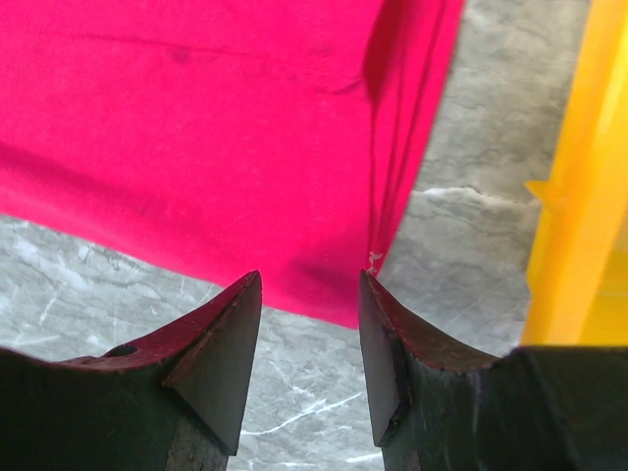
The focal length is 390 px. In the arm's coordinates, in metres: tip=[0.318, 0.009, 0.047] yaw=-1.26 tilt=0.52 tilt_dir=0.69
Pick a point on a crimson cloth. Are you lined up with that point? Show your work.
Crimson cloth: at (217, 141)
Going straight down, the gripper lands at: (324, 249)
Error right in the picture ~ -0.048 m
Error up in the picture ~ 0.047 m
Picture right, in the arm's axes = (cos(yaw), sin(yaw)) = (cos(-1.26), sin(-1.26)) = (0.306, -0.952)
Picture up, in the arm's axes = (-sin(yaw), cos(yaw)) = (0.952, 0.306)
Move = error right * picture right + error up * picture up = -0.048 * (0.306, -0.952) + 0.047 * (0.952, 0.306) = (0.030, 0.060) m
Target = tip + move = (0.318, 0.009) + (0.030, 0.060) = (0.348, 0.069) m
Length of the move = sqrt(0.030**2 + 0.060**2) = 0.067 m
Lined up (within 0.02 m)? 0.067 >= 0.02, so no
